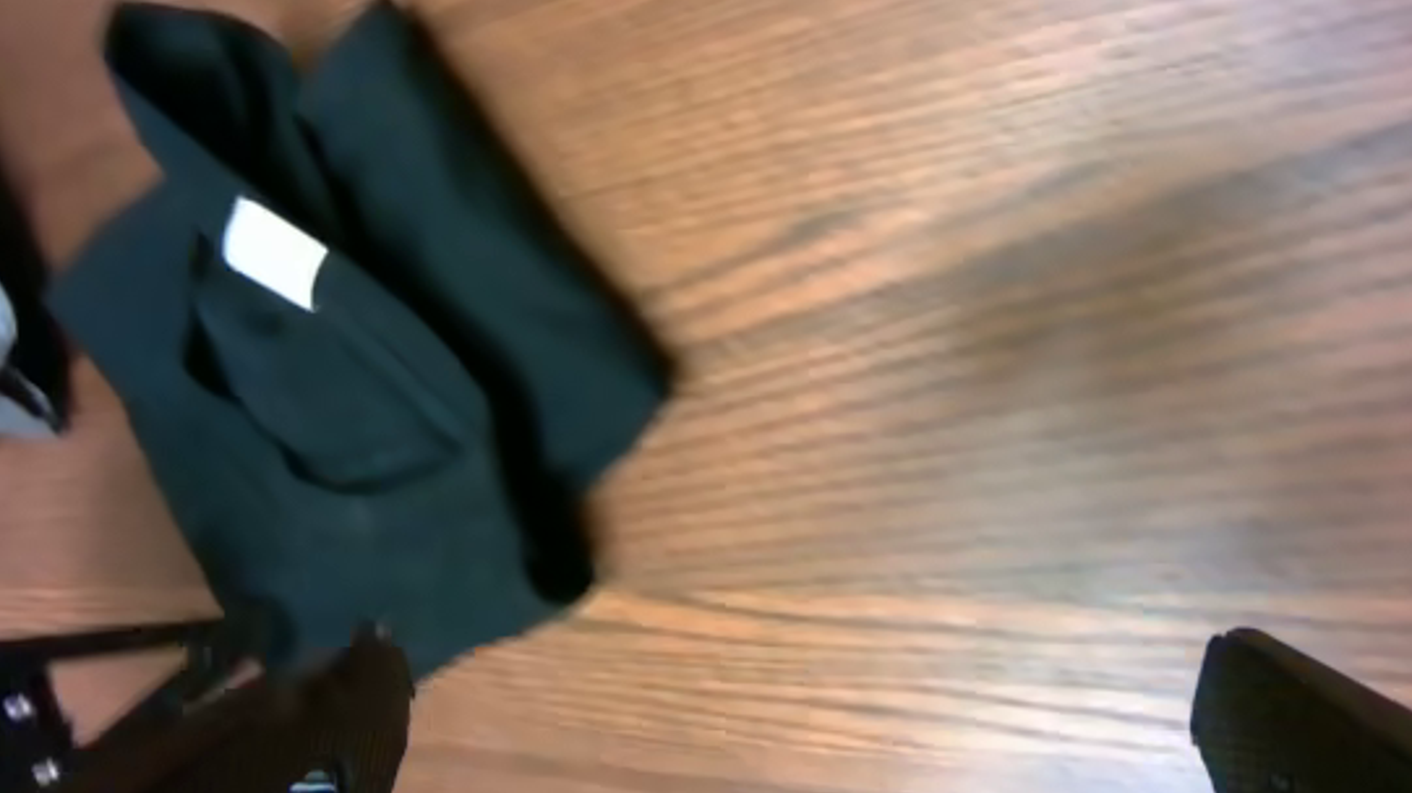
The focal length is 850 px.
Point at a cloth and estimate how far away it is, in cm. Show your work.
Location: (382, 431)
Edge pixels: (113, 19), (542, 620)
Apparent span = sqrt((542 - 113)**2 + (620 - 19)**2) = 738 px
Real span ~ 23.4 cm
Distance = focal length * real span / apparent span = 850 * 23.4 / 738 = 27.0 cm
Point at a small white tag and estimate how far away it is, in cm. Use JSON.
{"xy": [272, 251], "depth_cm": 26.2}
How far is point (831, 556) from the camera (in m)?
0.268
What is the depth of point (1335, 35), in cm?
19.0
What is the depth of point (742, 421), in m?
0.270
